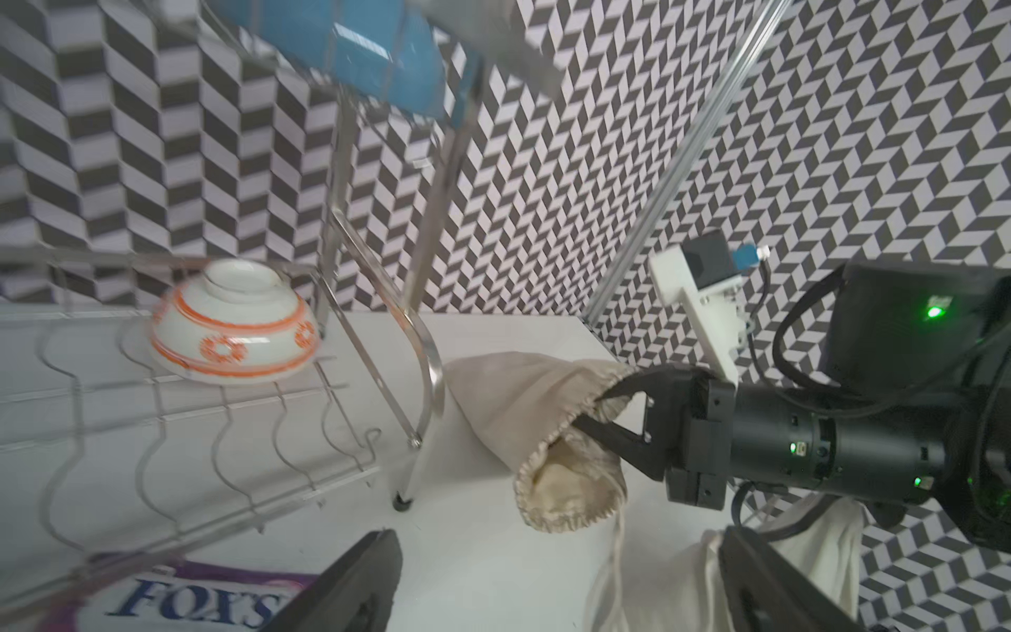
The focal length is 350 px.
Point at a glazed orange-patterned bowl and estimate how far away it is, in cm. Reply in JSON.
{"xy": [233, 325], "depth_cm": 26.6}
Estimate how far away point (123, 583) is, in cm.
20.8
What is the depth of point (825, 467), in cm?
19.4
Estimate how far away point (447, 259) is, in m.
0.557
